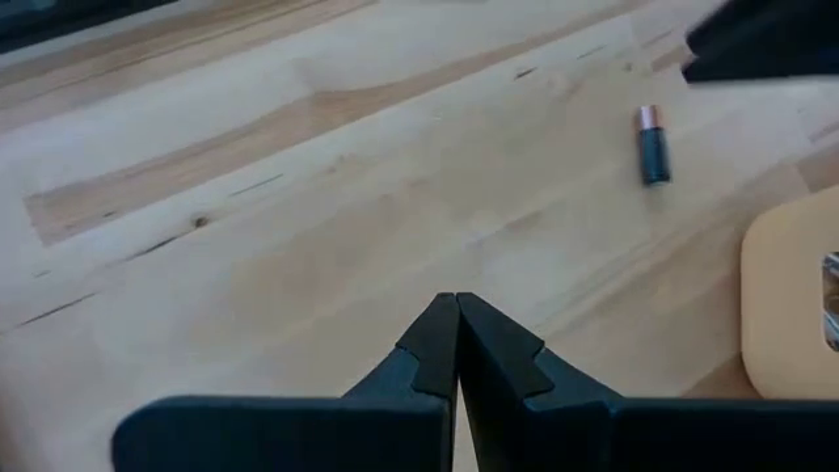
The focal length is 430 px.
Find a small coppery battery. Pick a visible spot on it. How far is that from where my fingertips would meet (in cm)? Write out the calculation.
Where the fingertips would meet: at (461, 313), depth ≈ 11.0 cm
Small coppery battery: at (650, 130), depth ≈ 26.3 cm
Ahead = object depth - fingertip depth = 26.3 - 11.0 = 15.3 cm
Right of the fingertips ≈ 13.2 cm
Down from the fingertips ≈ -8.7 cm
Straight-line distance = sqrt(ahead^2 + right^2 + down^2) = sqrt(15.3^2 + 13.2^2 + (-8.7)^2) = 22.0 cm
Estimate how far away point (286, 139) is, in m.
0.222
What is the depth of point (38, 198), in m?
0.197
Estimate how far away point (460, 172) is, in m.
0.239
